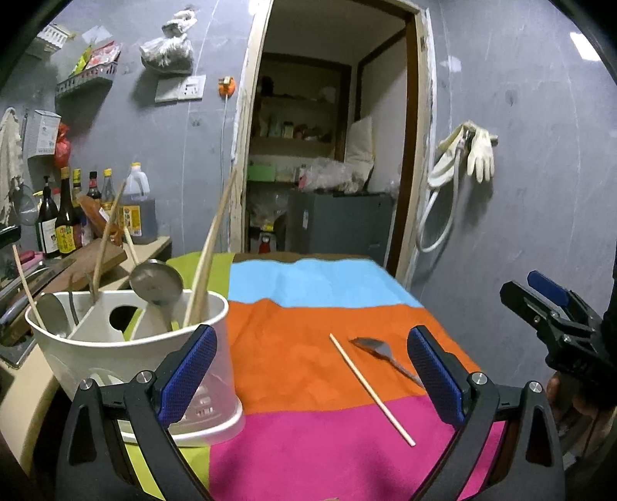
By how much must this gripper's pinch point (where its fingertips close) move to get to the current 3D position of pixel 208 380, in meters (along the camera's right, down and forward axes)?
(-0.069, 0.048, 0.006)

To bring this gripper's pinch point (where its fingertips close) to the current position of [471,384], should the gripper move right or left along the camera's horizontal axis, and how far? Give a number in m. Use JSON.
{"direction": "right", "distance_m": 0.057}

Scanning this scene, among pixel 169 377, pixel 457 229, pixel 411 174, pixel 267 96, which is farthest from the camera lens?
pixel 267 96

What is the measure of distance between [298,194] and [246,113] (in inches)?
29.99

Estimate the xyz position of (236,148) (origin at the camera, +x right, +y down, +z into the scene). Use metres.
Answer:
(-0.233, -0.353, 0.669)

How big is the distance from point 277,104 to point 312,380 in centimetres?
210.7

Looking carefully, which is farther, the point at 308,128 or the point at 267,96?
the point at 308,128

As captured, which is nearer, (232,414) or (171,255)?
(232,414)

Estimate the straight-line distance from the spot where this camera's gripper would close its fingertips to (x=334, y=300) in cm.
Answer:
27.9

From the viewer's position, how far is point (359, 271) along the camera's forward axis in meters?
0.508

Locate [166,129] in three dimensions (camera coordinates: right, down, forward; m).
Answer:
(-0.460, -0.419, 0.568)

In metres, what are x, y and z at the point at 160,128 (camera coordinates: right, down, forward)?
(-0.478, -0.424, 0.561)

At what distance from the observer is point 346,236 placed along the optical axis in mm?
1260

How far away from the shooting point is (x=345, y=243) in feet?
4.176

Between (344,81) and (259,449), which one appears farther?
(344,81)

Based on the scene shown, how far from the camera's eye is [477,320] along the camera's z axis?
706 mm

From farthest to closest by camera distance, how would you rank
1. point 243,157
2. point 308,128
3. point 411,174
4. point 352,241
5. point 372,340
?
point 308,128
point 352,241
point 411,174
point 243,157
point 372,340

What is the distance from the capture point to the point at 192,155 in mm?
630

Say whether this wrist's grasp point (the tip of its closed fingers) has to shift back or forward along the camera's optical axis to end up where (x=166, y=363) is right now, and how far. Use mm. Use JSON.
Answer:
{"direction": "back", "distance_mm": 58}

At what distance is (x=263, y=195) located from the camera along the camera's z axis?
6.335 feet

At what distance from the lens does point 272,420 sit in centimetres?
18.7

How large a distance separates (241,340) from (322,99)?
2.127 metres

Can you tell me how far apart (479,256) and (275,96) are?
1895 mm

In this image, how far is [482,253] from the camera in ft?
2.284

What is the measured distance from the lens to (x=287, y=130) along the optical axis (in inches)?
71.63

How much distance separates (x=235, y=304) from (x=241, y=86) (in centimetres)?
68.2

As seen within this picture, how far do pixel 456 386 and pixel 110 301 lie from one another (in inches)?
9.45
